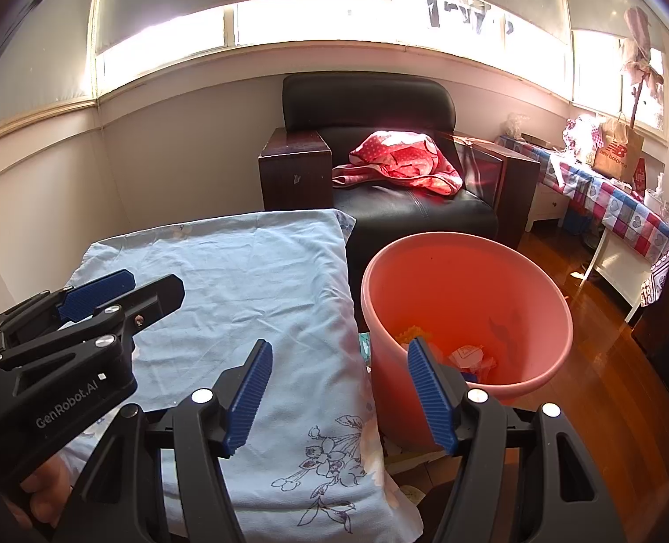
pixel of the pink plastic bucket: (x=532, y=300)
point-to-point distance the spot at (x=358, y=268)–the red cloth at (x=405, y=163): 436 millimeters
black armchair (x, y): (x=383, y=194)
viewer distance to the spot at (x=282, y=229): 418 millimeters
